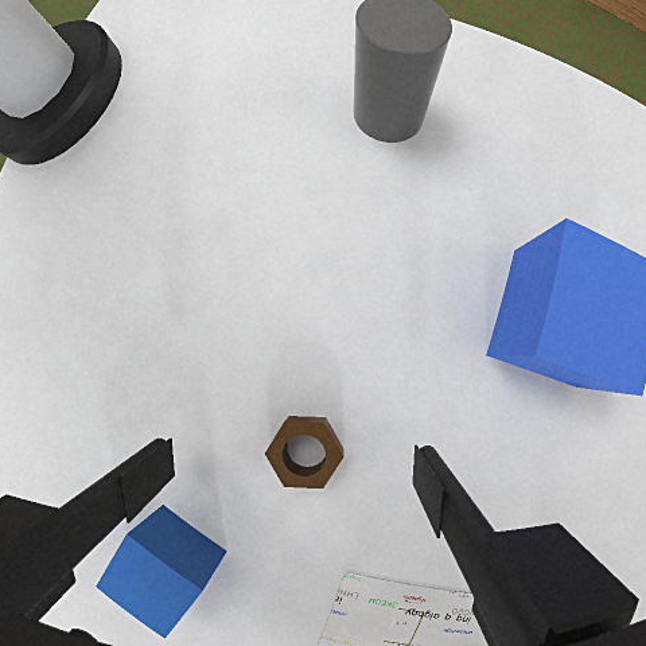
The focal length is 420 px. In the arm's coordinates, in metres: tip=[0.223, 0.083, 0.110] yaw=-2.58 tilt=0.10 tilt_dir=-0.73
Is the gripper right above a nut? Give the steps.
Nut: pixel (298, 471)
Where the gripper would land: (297, 449)
Error right in the picture ≈ 0.002 m
Error up in the picture ≈ -0.007 m
Picture right, in the arm's axes = (cos(yaw), sin(yaw)) = (cos(-2.58), sin(-2.58)) = (-0.846, -0.533)
Picture up, in the arm's axes = (-sin(yaw), cos(yaw)) = (0.533, -0.846)
Move = error right × picture right + error up × picture up = 0.002 × (-0.846, -0.533) + (-0.007) × (0.533, -0.846) = (-0.005, 0.005) m
New position = tip + move = (0.223, 0.083) + (-0.005, 0.005) = (0.218, 0.088) m
Distance to move = √((-0.005)² + 0.005²) = 0.007 m
Lined up (within 0.02 m)? 0.007 < 0.02, so yes
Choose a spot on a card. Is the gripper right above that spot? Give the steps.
Card: pixel (400, 615)
Where the gripper would land: (297, 449)
Error right in the picture ≈ 0.046 m
Error up in the picture ≈ -0.081 m
Picture right, in the arm's axes = (cos(yaw), sin(yaw)) = (cos(-2.58), sin(-2.58)) = (-0.846, -0.533)
Picture up, in the arm's axes = (-sin(yaw), cos(yaw)) = (0.533, -0.846)
Move = error right × picture right + error up × picture up = 0.046 × (-0.846, -0.533) + (-0.081) × (0.533, -0.846) = (-0.082, 0.044) m
New position = tip + move = (0.223, 0.083) + (-0.082, 0.044) = (0.141, 0.127) m
Distance to move = √((-0.082)² + 0.044²) = 0.093 m
Lined up (within 0.02 m)? 0.093 ≥ 0.02, so no
